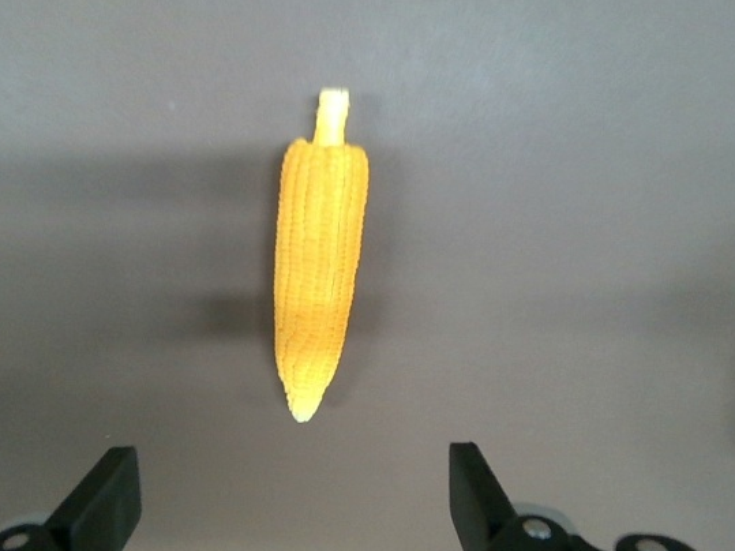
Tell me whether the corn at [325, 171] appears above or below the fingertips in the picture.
In the picture, the corn at [325, 171] is above the fingertips.
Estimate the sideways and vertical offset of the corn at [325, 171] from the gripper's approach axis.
In the gripper frame, pointing the fingers straight at the corn at [325, 171] calls for a shift of 0.009 m right and 0.092 m up.
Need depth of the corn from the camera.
The estimated depth of the corn from the camera is 0.287 m.
